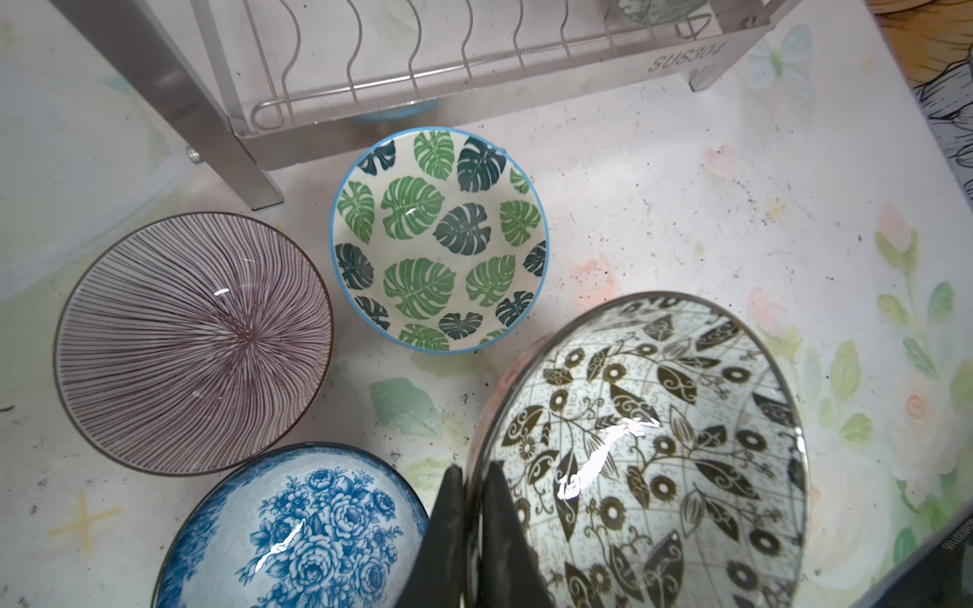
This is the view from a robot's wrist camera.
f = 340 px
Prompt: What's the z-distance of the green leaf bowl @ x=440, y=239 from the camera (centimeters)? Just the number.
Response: 23.7

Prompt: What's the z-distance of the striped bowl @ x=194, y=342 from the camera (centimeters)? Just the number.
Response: 19.3

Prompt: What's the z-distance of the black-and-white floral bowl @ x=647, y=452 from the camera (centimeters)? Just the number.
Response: 14.1

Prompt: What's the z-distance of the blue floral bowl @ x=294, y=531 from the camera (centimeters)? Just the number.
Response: 19.0

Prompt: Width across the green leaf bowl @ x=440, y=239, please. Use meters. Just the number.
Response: 0.121

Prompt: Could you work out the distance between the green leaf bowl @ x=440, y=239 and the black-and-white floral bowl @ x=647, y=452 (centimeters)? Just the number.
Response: 16.6

